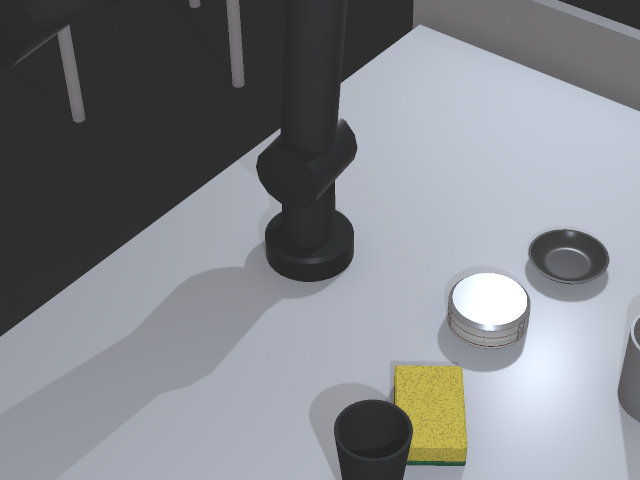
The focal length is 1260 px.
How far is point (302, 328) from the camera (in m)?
1.32
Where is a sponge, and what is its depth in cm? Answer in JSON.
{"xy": [433, 413], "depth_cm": 119.3}
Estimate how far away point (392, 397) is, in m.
1.25
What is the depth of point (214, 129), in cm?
282.2
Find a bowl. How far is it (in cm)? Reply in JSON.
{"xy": [568, 256], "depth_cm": 139.1}
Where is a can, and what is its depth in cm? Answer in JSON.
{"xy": [488, 311], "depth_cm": 128.6}
